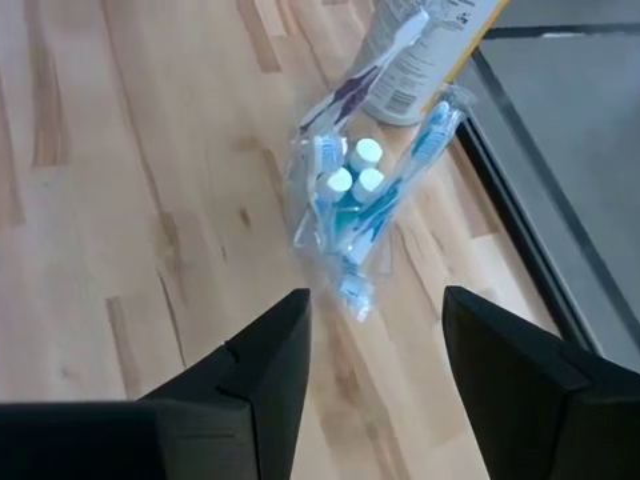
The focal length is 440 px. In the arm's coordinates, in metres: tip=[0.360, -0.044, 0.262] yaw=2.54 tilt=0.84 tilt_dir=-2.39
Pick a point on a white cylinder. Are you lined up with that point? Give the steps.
White cylinder: at (424, 67)
Where the gripper would land if lowered straight down: (276, 404)
Error right in the image ≈ 0.111 m
Error up in the image ≈ 0.299 m
Image right, in the arm's axes = (cos(yaw), sin(yaw)) = (cos(2.54), sin(2.54)) = (-0.824, 0.566)
Image up, in the arm's axes = (-sin(yaw), cos(yaw)) = (-0.566, -0.824)
Move = error right * image right + error up * image up = 0.111 * (-0.824, 0.566) + 0.299 * (-0.566, -0.824) = (-0.261, -0.184) m
Goal = tip + move = (0.360, -0.044) + (-0.261, -0.184) = (0.099, -0.228) m
Length of the move = sqrt((-0.261)^2 + (-0.184)^2) = 0.319 m
Lined up (within 0.02 m)? 0.319 >= 0.02, so no
